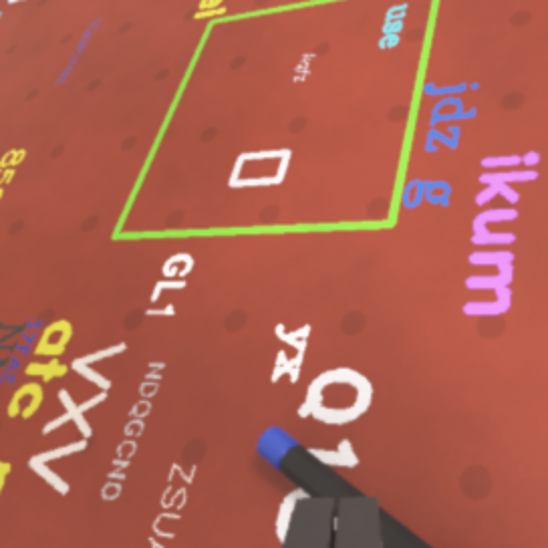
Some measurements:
Query: what's the in-plane offset to the spot at (200, 361) from the tool tip's line
Round it.
Result: left 2 in, up 0 in
Query: To grab the pencil at (397, 536), do I steer left or right?
Result: right
Query: Left/right offset of the spot at (524, 506) with respect to the end effector? Round it.
Result: right 2 in
